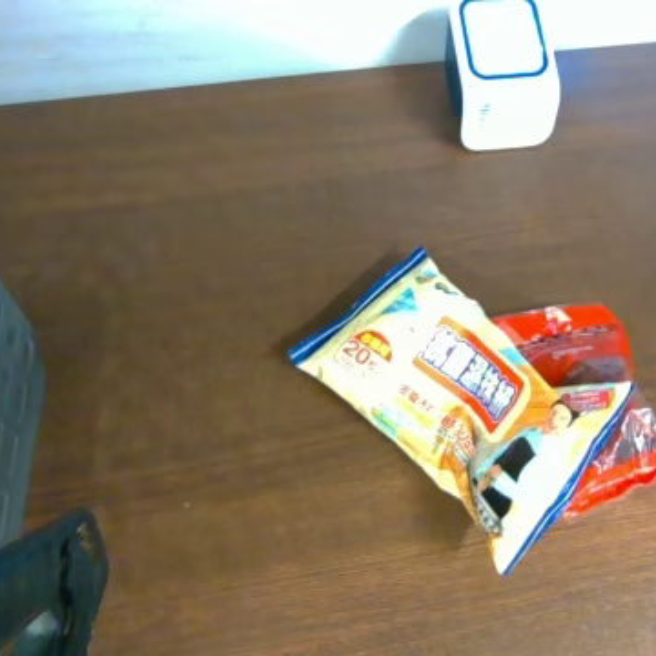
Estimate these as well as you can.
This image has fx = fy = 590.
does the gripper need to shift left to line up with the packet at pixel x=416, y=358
No
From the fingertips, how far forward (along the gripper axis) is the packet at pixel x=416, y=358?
28.3 cm forward.
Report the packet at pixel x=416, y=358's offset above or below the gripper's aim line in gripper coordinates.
12.3 cm down.
